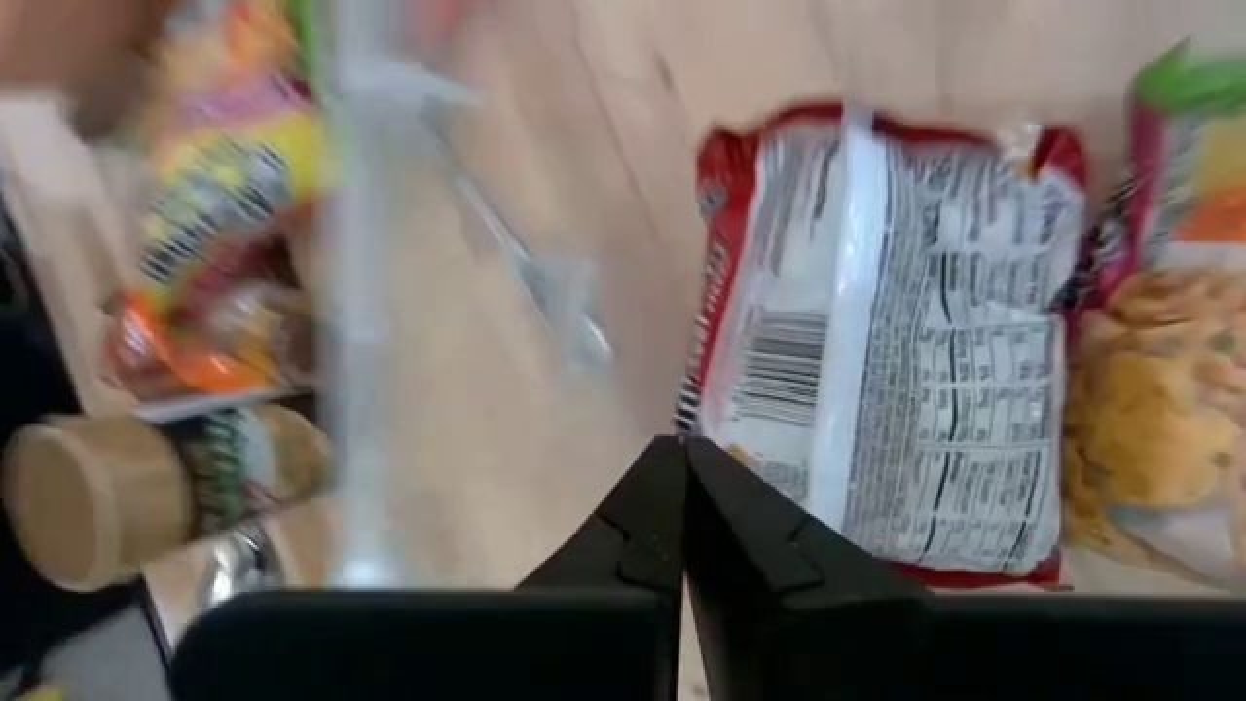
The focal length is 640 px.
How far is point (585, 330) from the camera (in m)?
0.250
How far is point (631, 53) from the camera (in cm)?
22.8
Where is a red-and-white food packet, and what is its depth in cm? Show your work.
Location: (877, 380)
Edge pixels: (695, 331), (1064, 357)
Apparent span = √((1064 − 695)² + (357 − 331)²) = 370 px
Actual span ≈ 8.8 cm
Distance from the camera = focal length × actual span ÷ apparent span = 640 × 8.8 ÷ 370 = 15.2 cm
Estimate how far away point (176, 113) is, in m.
0.263
